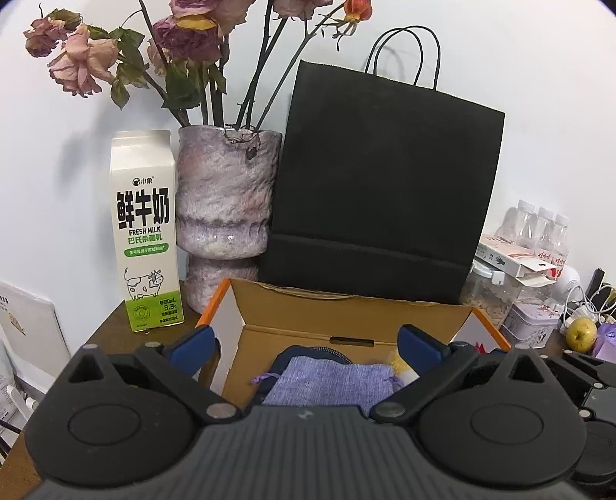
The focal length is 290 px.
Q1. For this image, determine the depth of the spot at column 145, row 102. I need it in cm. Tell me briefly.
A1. The depth is 34.7 centimetres.

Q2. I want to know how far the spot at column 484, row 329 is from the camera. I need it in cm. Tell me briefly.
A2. About 29.7 centimetres from the camera.

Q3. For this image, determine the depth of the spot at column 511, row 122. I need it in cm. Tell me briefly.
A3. Somewhere near 34.9 centimetres.

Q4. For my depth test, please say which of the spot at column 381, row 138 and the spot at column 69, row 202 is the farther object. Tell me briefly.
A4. The spot at column 69, row 202 sits farther back.

